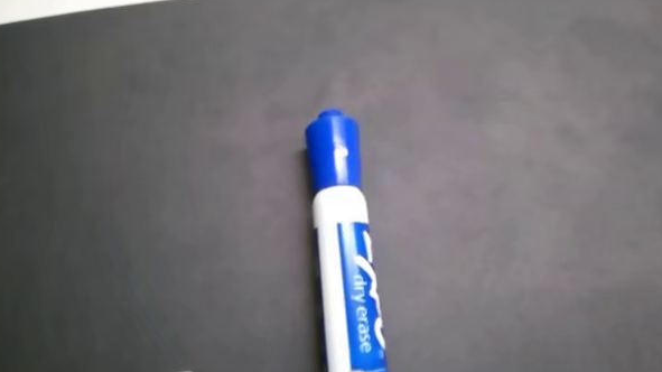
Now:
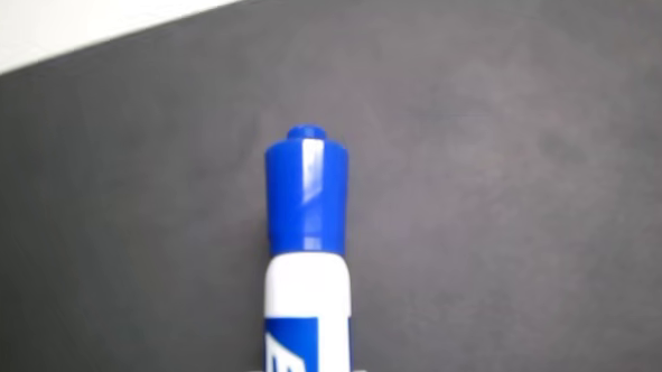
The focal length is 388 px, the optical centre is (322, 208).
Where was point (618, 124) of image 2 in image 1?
[614, 124]
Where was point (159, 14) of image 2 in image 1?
out of view
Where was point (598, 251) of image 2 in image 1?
[585, 217]
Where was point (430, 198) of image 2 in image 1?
[460, 161]
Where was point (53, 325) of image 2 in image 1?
[137, 221]
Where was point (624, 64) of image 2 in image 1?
[624, 79]
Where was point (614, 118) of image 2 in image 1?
[611, 119]
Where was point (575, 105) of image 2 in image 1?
[582, 105]
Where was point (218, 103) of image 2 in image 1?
[294, 62]
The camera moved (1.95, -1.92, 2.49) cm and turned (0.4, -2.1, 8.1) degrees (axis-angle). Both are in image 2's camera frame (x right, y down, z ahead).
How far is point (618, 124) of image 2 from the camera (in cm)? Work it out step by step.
In image 1: (614, 124)
Lens distortion: small
Corrected for the turn = (614, 124) rotated by (-0.4, 2.1, -8.1) degrees = (621, 82)
Disparity in y = 82 - 124 = -42 px
Pixels from centre = 82 - 208 = -126 px
Depth = (focal length * move down - pixels from centre * move ahead) / disparity = (388 * (-1.92) - (-126) * 2.49) / (-42) = (-744.96 - (-313.74)) / (-42) = -431.22 / (-42) = 10.3 cm
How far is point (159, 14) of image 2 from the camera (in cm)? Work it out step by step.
In image 1: out of view, so can't triangulate
Depth: about 13.3 cm
